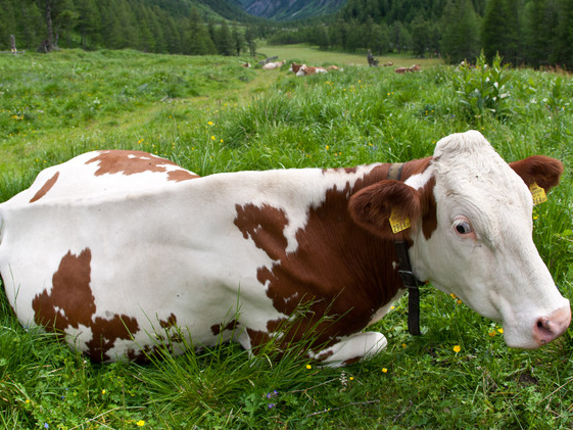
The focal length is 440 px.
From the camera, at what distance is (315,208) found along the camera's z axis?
2736 millimetres

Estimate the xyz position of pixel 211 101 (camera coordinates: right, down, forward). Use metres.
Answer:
(-2.21, -3.36, 12.85)

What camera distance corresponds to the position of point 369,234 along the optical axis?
8.72 feet

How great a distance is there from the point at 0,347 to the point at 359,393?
2.28 metres

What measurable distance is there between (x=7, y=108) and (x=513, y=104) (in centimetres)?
1176

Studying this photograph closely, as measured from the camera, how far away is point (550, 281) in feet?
6.71

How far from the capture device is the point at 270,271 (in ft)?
8.75

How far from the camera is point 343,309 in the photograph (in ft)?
8.86

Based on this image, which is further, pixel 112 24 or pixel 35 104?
pixel 112 24

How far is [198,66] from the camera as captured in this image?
77.2 feet

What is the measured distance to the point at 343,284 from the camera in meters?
2.69

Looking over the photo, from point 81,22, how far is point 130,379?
6978 centimetres

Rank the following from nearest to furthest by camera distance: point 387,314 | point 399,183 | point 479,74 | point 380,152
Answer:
1. point 399,183
2. point 387,314
3. point 380,152
4. point 479,74

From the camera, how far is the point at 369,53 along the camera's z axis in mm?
24503

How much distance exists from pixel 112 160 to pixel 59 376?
192 cm

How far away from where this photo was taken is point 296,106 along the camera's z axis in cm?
670

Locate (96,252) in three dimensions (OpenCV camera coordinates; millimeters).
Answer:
(-1290, 256, 2923)

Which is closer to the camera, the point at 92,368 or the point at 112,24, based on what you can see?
the point at 92,368

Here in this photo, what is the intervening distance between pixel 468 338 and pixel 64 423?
8.40ft

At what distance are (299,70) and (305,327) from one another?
20.3m

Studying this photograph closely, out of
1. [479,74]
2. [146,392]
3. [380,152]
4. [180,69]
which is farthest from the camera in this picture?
[180,69]

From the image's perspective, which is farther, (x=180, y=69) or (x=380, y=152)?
(x=180, y=69)

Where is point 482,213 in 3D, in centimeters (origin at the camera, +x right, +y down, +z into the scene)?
(91, 0, 205)
